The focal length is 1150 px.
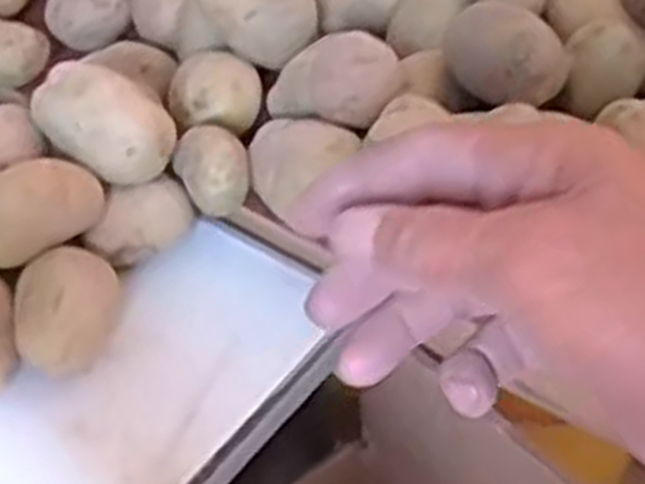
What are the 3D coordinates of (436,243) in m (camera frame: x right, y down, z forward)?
(0.031, 0.000, 0.311)

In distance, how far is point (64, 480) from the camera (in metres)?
0.55

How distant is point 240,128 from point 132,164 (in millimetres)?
82

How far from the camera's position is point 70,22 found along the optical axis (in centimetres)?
72.8

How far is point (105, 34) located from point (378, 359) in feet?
1.43

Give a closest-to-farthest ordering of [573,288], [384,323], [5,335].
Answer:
1. [573,288]
2. [384,323]
3. [5,335]

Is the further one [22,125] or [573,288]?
[22,125]

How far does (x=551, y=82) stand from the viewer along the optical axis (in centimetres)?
60.6

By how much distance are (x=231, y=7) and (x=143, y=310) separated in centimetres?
17.7

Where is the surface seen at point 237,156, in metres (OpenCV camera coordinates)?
(-0.045, -0.046, 0.613)

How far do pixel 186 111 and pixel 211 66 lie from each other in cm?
3.1

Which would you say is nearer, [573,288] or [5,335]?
[573,288]

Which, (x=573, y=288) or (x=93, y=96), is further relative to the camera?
(x=93, y=96)

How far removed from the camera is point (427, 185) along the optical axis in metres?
0.35

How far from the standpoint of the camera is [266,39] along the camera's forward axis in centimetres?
65.6

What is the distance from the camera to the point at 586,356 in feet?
0.96

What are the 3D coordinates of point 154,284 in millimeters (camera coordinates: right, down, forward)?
(-90, 23, 617)

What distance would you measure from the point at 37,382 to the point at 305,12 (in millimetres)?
264

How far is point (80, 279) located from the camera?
1.838 ft

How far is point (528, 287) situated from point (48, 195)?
0.33 metres

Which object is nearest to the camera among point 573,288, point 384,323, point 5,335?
point 573,288

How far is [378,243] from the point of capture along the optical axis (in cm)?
32.6

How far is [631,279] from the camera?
0.929ft
